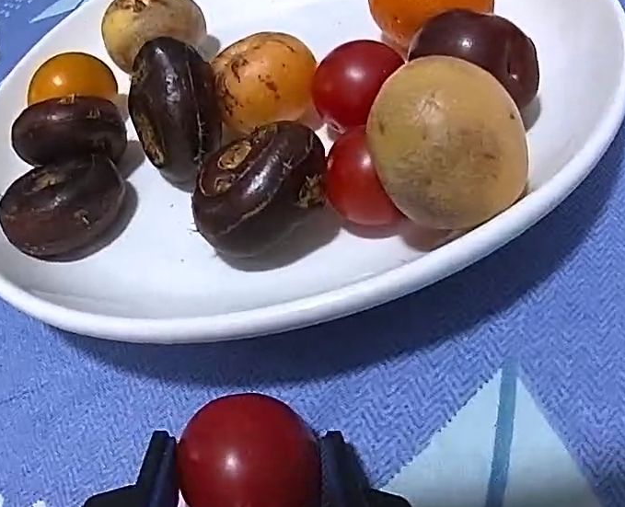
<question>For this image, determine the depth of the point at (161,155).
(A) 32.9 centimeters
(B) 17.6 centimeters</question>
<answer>(B) 17.6 centimeters</answer>
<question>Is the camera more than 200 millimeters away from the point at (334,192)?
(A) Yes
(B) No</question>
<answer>(B) No</answer>
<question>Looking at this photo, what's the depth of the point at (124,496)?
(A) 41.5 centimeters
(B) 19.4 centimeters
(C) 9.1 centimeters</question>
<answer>(C) 9.1 centimeters</answer>
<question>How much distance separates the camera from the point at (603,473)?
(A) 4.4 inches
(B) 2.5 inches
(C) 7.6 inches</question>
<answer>(A) 4.4 inches</answer>
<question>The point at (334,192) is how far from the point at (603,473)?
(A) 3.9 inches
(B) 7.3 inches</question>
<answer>(A) 3.9 inches</answer>
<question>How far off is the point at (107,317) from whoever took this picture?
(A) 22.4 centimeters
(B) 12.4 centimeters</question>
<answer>(B) 12.4 centimeters</answer>
